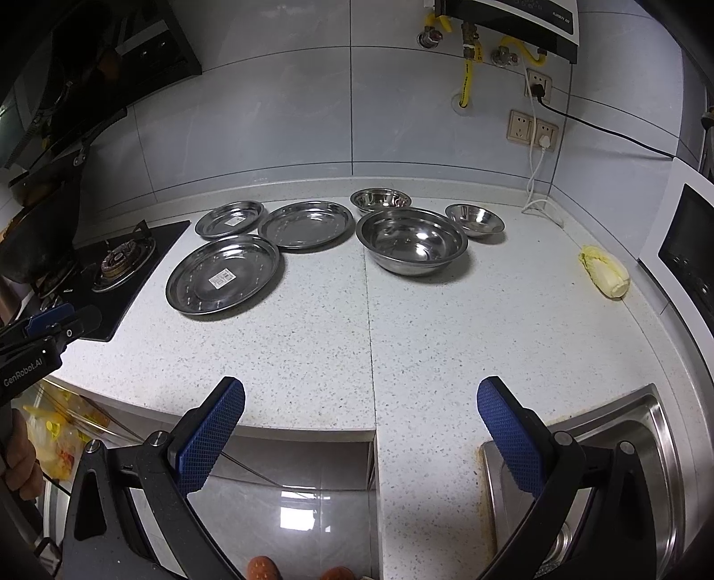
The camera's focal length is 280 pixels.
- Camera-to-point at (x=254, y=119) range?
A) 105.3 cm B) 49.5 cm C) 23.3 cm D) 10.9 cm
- B
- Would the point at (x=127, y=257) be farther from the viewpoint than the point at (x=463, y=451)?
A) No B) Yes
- B
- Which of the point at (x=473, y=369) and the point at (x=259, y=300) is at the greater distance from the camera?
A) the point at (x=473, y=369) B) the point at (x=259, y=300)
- B
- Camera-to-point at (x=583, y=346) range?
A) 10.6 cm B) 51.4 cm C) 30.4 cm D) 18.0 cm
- C
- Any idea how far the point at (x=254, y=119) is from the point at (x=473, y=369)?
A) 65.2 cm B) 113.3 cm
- A
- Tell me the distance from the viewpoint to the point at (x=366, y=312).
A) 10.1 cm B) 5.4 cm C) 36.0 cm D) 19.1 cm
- C
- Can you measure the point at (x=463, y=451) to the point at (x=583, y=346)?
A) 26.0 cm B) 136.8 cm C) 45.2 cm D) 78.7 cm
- A
